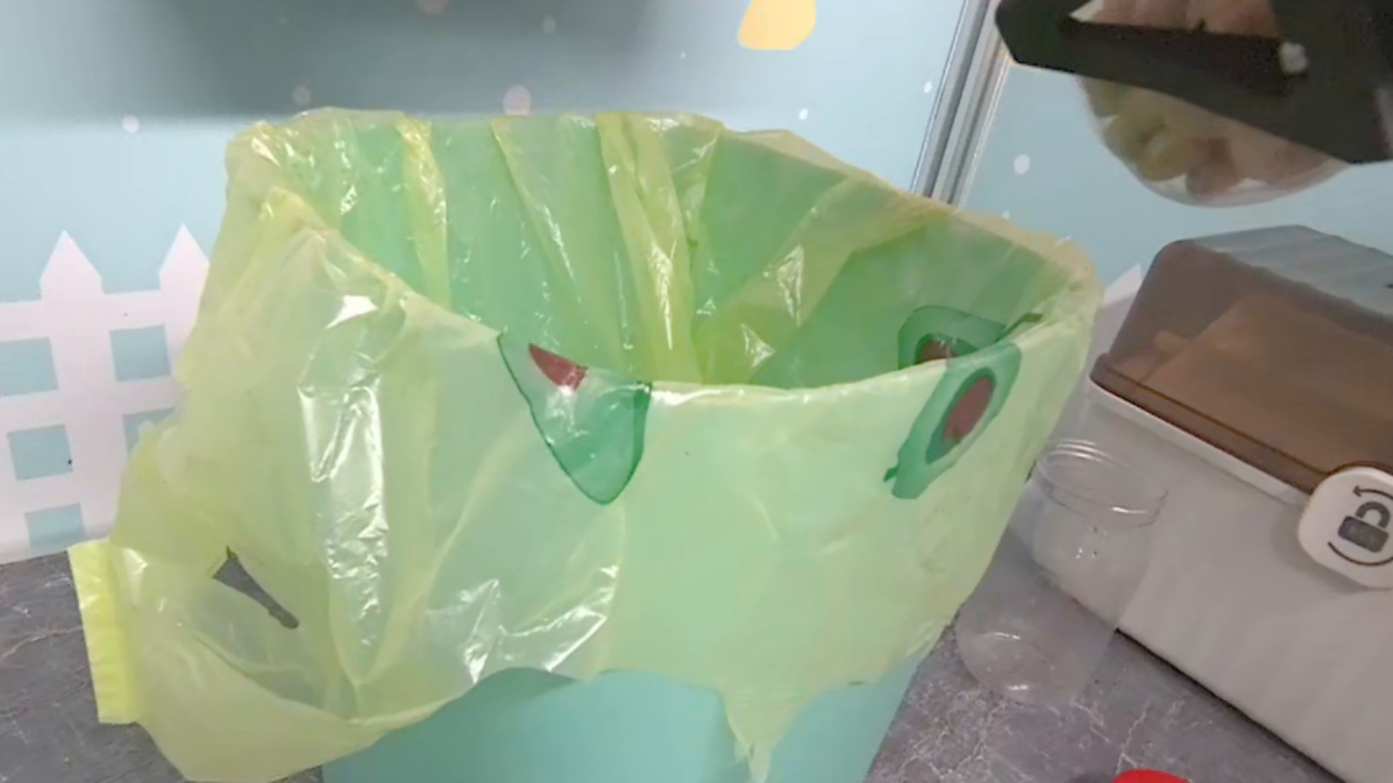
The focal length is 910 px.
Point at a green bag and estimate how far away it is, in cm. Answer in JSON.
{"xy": [621, 396], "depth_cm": 16.4}
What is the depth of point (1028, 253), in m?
0.282
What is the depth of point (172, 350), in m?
0.544
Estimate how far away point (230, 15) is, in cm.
48.4
